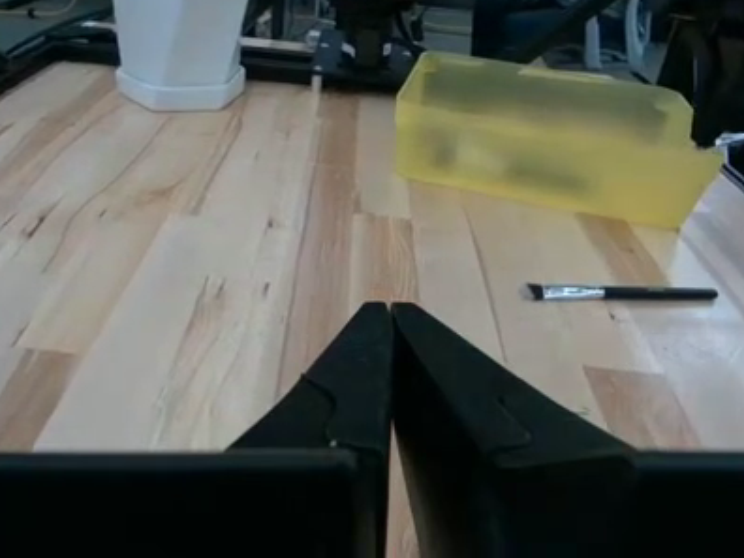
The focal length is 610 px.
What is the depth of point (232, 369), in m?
0.312
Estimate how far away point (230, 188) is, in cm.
48.0
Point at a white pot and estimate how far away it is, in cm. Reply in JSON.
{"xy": [179, 4], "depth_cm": 54.9}
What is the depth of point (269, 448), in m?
0.058
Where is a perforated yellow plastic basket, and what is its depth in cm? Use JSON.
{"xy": [568, 141], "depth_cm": 48.4}
